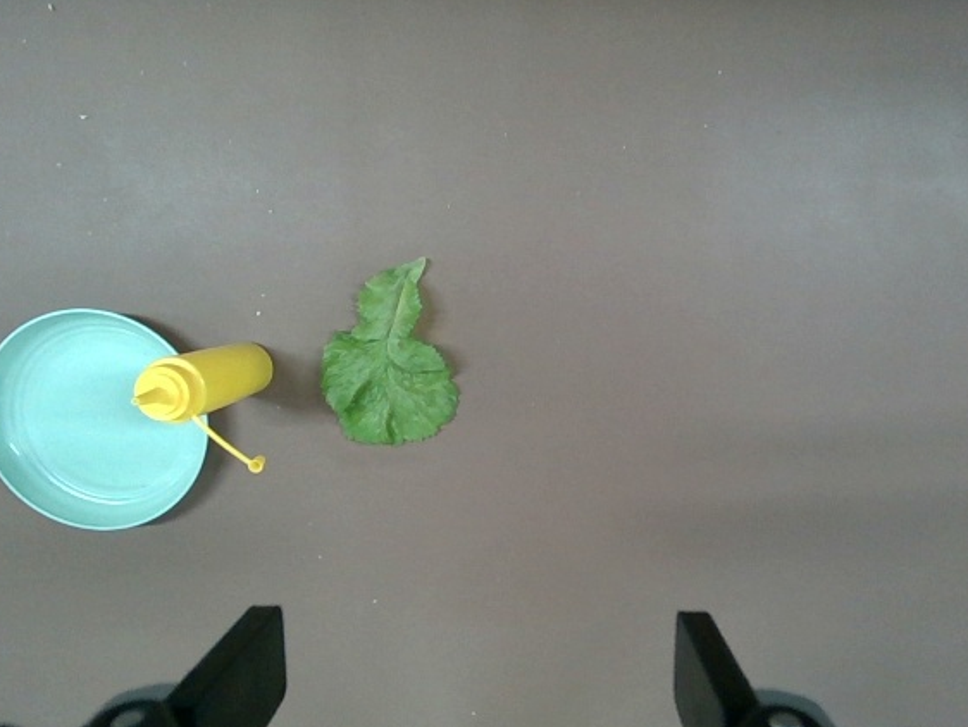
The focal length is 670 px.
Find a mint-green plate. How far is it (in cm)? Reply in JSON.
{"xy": [68, 441], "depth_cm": 60.2}
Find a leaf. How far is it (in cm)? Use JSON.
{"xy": [390, 390], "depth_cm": 59.9}
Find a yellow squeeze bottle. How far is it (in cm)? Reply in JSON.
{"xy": [183, 388], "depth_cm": 45.3}
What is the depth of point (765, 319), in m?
0.606
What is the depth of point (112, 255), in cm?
58.5
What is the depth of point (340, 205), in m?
0.583
